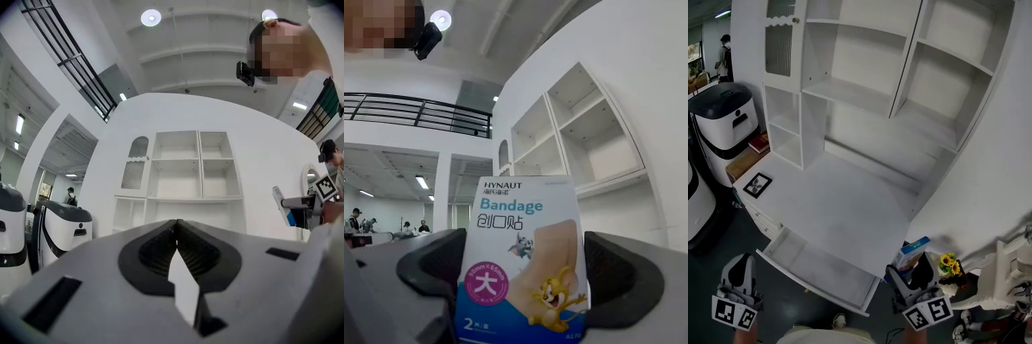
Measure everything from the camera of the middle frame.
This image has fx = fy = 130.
The z-distance from the camera to the box near (521, 273) is 67mm.
From the viewpoint of this photo, pixel (438, 194) is 1893mm away.
Relative to the camera, pixel (416, 133) sits at a depth of 2002mm.
Seen from the camera, pixel (505, 54) lies at a depth of 3810mm.
Straight-line distance, pixel (416, 133) to the box near (521, 273): 2738mm.
The picture puts pixel (589, 124) at a depth of 560mm.
